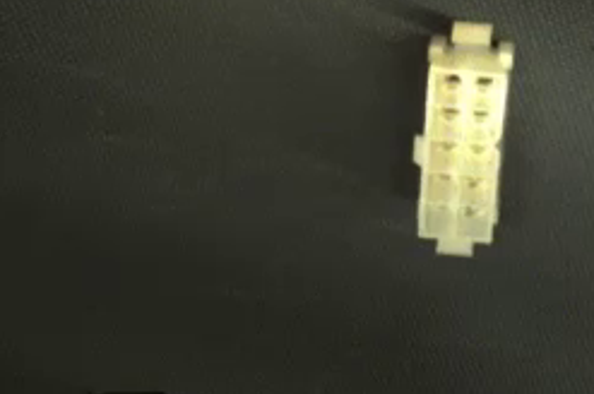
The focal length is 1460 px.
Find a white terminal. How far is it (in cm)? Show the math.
Pixel: (465, 138)
Endpoints: (448, 252), (471, 23)
Apparent span = √((471 - 448)² + (252 - 23)²) = 230 px
True span ≈ 2.9 cm
Depth = focal length · true span / apparent span = 1460 · 2.9 / 230 = 18.4 cm
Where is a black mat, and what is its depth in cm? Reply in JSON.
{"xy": [25, 42], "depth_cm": 18.2}
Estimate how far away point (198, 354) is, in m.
0.19
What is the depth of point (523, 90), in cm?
18.3
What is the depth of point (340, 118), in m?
0.18
